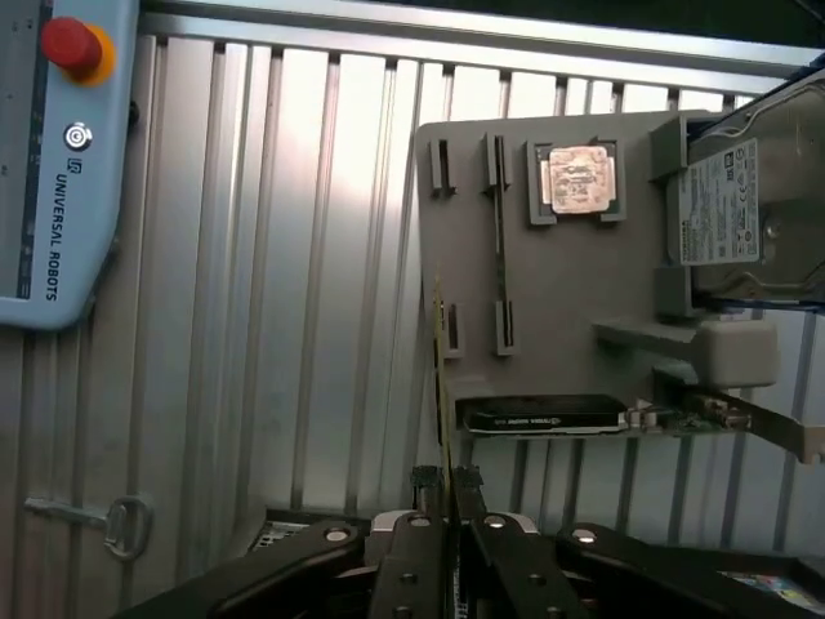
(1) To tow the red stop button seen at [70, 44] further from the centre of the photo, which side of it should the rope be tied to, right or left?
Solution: left
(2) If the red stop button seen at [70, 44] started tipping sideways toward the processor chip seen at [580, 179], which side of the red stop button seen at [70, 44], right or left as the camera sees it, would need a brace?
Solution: right
